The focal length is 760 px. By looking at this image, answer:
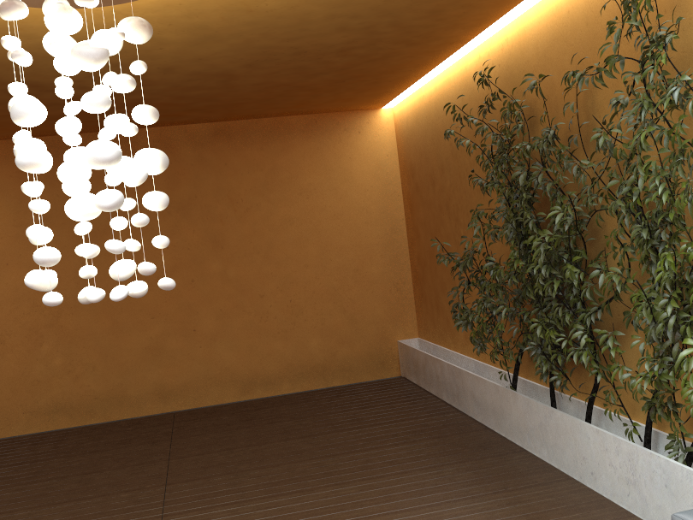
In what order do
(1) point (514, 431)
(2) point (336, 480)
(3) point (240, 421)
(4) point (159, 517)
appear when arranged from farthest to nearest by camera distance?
1. (3) point (240, 421)
2. (1) point (514, 431)
3. (2) point (336, 480)
4. (4) point (159, 517)

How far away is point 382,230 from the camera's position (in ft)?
27.8

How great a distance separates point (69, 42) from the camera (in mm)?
3490

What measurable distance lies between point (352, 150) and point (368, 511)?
475cm

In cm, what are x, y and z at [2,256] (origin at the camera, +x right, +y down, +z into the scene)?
(-348, -4, 769)

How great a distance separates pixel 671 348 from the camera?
3596 millimetres

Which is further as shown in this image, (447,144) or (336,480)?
(447,144)

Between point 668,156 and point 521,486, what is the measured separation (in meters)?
2.22

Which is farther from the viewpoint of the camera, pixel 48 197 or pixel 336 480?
pixel 48 197

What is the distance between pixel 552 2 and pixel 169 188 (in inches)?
182

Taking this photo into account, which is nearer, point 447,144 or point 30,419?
point 447,144

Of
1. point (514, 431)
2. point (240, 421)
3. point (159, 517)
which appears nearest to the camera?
point (159, 517)

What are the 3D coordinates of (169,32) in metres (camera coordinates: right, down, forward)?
(-1.07, -1.38, 4.61)

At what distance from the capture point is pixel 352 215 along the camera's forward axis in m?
8.40

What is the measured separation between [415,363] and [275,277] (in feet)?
5.80

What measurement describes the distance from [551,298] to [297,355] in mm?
4233

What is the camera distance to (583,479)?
4.54m

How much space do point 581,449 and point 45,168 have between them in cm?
334

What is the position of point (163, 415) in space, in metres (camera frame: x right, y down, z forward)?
(-1.89, 1.61, 7.84)

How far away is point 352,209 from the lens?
331 inches

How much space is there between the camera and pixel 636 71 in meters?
3.95

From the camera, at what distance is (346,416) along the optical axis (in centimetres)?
690

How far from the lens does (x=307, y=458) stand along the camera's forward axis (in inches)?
225
